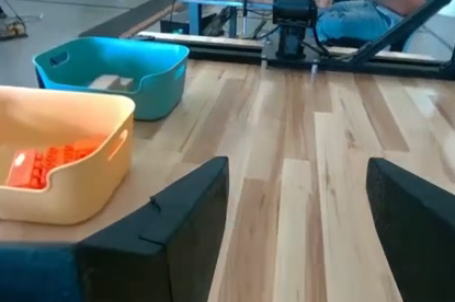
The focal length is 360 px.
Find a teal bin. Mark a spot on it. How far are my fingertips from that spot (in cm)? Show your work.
Where the fingertips would meet: pixel (305, 175), depth: about 11.0 cm
Teal bin: pixel (90, 57), depth: about 61.6 cm
Ahead = object depth - fingertip depth = 61.6 - 11.0 = 50.6 cm
Right of the fingertips: about -32.7 cm
Down from the fingertips: about -11.7 cm
Distance = sqrt(ahead^2 + right^2 + down^2) = sqrt(50.6^2 + (-32.7)^2 + (-11.7)^2) = 61.4 cm
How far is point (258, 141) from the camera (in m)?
0.496
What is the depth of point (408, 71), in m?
0.757
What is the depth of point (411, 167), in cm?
46.1
